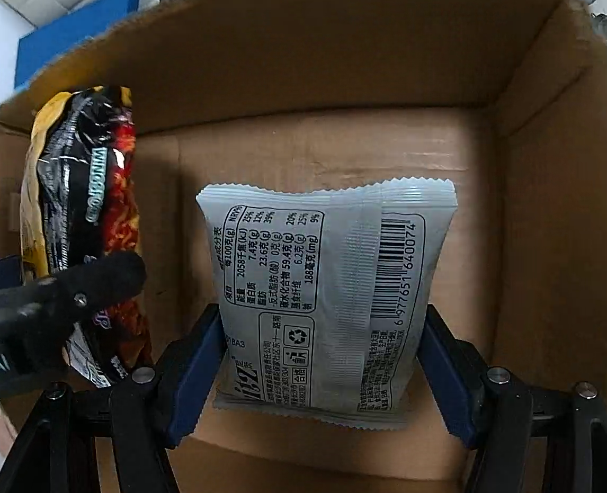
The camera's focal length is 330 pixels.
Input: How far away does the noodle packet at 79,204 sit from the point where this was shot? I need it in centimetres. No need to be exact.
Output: approx. 11 cm
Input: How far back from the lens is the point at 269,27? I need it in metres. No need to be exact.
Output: approx. 0.10 m
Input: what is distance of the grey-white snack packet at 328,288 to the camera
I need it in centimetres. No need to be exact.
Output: approx. 9 cm
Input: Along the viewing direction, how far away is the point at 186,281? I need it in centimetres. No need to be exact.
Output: approx. 22 cm
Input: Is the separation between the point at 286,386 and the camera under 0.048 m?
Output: no
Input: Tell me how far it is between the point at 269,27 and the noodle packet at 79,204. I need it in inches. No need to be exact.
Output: approx. 4 in
